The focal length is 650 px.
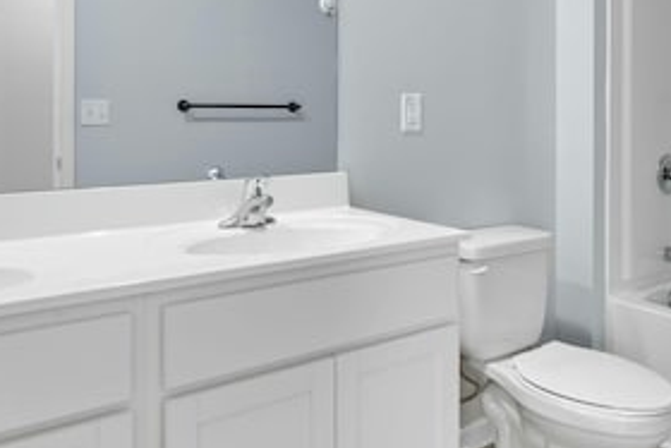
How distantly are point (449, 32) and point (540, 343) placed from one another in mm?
1127

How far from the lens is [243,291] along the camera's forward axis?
1.20 metres

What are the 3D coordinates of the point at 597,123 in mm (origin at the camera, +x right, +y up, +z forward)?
(940, 356, 2200)

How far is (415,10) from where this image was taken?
192 cm

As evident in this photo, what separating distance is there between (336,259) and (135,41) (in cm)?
74

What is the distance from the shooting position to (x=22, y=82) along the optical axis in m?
1.46

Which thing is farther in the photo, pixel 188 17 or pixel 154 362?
pixel 188 17

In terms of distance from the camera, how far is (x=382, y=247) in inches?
52.5

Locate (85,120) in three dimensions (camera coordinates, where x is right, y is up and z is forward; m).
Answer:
(-0.55, 0.24, 1.54)

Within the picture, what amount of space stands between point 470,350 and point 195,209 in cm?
90

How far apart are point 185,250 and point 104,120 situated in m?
0.38

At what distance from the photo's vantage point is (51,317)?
106cm

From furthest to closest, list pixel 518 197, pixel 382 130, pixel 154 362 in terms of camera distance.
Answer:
1. pixel 518 197
2. pixel 382 130
3. pixel 154 362

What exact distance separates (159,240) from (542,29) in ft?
5.04

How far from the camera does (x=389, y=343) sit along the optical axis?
1.40 m

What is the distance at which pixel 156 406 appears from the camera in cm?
116

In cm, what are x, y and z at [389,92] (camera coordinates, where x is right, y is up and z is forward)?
(17, 40, 190)

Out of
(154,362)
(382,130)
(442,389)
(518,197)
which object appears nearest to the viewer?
(154,362)

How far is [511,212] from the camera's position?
89.2 inches

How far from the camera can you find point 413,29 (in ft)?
6.32

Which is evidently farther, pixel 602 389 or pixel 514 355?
pixel 514 355

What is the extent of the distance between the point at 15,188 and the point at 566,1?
5.98 feet

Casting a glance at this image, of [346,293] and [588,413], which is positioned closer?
[346,293]
